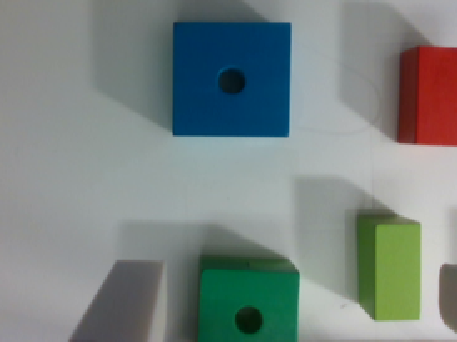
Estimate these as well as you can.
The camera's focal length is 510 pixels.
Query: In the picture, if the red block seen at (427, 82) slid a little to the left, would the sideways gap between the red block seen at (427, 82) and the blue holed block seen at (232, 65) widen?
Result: no
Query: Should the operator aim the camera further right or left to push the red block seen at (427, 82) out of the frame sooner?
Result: left
